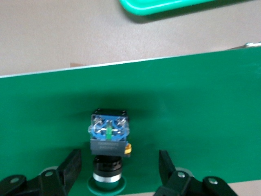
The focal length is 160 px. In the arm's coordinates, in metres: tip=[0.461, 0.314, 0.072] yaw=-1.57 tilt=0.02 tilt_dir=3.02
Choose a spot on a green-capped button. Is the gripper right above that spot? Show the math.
Green-capped button: at (108, 153)
Spot straight below the gripper: (121, 156)
Offset right in the picture ~ -0.009 m
Offset up in the picture ~ 0.014 m
Picture right, in the arm's axes = (cos(yaw), sin(yaw)) = (cos(-1.57), sin(-1.57)) = (0.001, -1.000)
Picture up, in the arm's axes = (-sin(yaw), cos(yaw)) = (1.000, 0.001)
Move = offset right * picture right + offset up * picture up = -0.009 * (0.001, -1.000) + 0.014 * (1.000, 0.001) = (0.014, 0.009) m
Target = tip + move = (0.461, 0.314) + (0.014, 0.009) = (0.475, 0.323) m
Distance to move = sqrt(0.014**2 + 0.009**2) = 0.017 m
Lined up (within 0.02 m)? 0.017 < 0.02, so yes
